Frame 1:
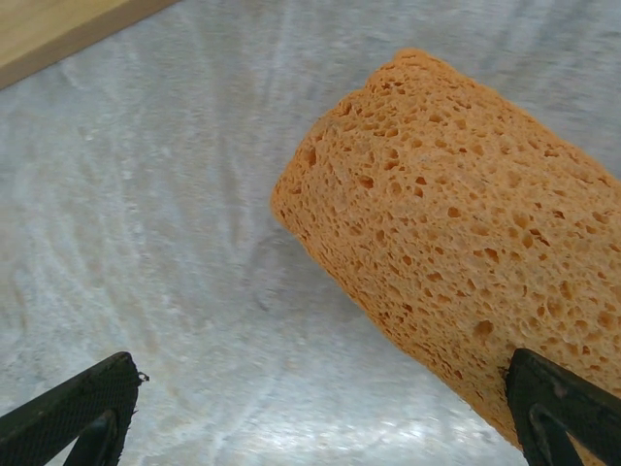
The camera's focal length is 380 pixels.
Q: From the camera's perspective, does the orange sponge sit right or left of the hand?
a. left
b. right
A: b
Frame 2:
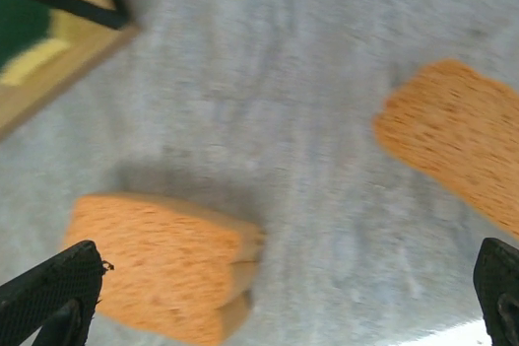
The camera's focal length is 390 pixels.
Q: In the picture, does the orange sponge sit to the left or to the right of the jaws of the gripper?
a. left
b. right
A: a
